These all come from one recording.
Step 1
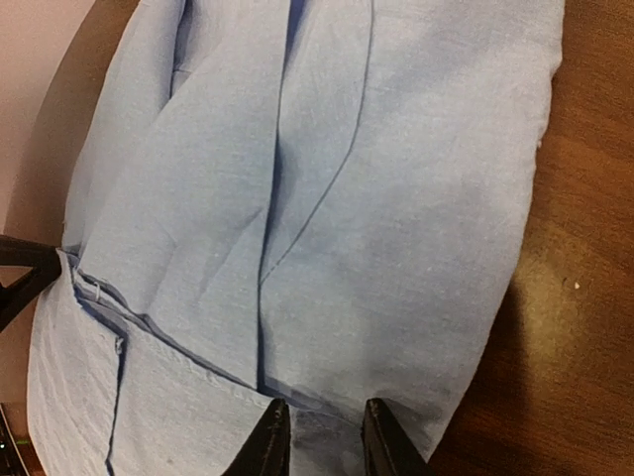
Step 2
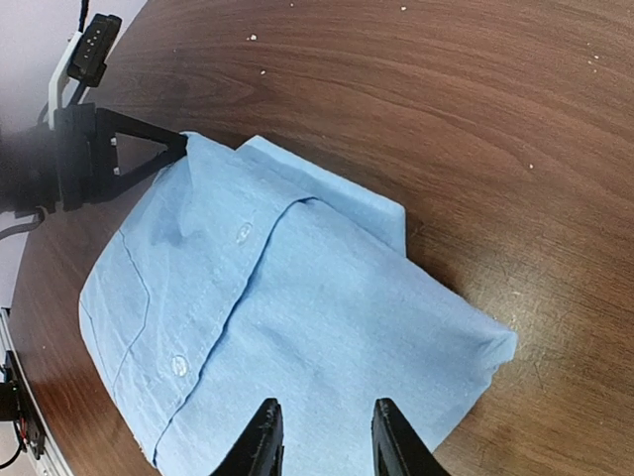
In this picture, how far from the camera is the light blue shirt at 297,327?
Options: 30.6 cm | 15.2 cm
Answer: 15.2 cm
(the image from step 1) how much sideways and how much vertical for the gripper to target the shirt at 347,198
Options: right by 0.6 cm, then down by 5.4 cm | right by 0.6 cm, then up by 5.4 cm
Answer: right by 0.6 cm, then up by 5.4 cm
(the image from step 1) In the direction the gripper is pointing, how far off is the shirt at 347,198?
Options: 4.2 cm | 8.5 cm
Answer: 4.2 cm
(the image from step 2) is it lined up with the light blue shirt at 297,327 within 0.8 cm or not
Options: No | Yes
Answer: No
